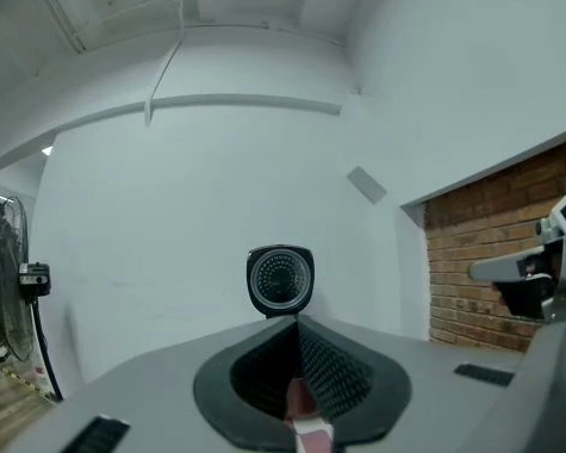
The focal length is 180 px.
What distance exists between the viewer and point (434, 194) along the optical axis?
2.129 ft

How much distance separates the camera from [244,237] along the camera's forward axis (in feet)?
2.818

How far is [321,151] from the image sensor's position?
101.4cm

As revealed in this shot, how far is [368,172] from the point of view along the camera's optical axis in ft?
2.833

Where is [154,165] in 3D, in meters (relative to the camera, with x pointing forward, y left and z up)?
(0.865, 0.715, 0.342)

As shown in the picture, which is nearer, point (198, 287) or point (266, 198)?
point (198, 287)

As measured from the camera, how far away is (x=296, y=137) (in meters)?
1.009

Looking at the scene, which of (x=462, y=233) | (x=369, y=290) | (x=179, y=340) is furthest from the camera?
(x=369, y=290)

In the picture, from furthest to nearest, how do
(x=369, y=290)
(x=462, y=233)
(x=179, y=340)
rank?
(x=369, y=290) → (x=179, y=340) → (x=462, y=233)

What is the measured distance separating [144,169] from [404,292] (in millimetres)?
1522

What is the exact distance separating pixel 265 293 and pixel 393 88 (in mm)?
1267

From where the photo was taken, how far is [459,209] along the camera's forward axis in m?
0.607

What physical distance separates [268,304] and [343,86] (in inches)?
58.33

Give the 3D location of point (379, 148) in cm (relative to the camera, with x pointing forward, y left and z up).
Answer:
(89.2, -54.0, 44.9)

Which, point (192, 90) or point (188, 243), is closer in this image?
point (188, 243)

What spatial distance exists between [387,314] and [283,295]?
61.6 centimetres

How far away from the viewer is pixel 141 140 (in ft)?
2.890

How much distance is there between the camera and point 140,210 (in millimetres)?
811

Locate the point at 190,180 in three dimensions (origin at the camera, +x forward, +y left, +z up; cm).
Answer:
(87.6, 48.5, 24.0)

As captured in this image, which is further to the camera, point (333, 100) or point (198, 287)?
point (333, 100)

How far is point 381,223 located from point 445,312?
0.579 meters

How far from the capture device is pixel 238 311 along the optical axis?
2.575ft

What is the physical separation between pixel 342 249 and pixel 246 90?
44.00 inches
